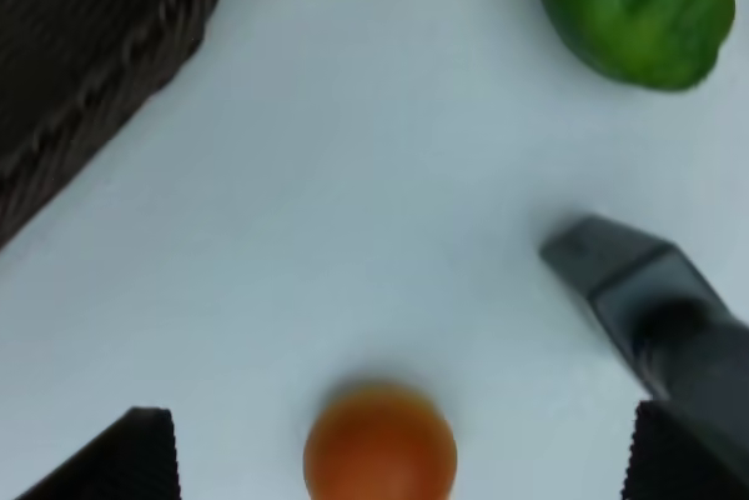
- If a printed copy of the photo were rotated by 180 degrees once, where would the green fruit located at [643, 8] be, right or left?
= left
- Turned upside down by a half turn, would the image show the green fruit located at [643, 8] in its left half?
= yes
